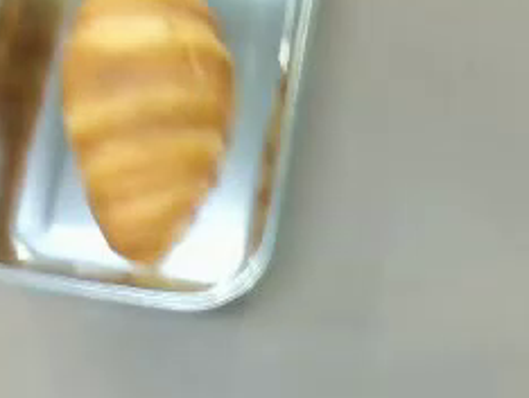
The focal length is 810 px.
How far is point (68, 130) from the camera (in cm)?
31.2
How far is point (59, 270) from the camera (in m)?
0.34
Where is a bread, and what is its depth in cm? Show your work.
Pixel: (148, 68)
Edges: (64, 98), (231, 98)
Size in pixels = 231 − 64 = 167 px
True size ≈ 6.6 cm
Depth = focal length × true size / size in pixels = 810 × 6.6 / 167 = 32.0 cm
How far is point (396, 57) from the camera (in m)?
0.35
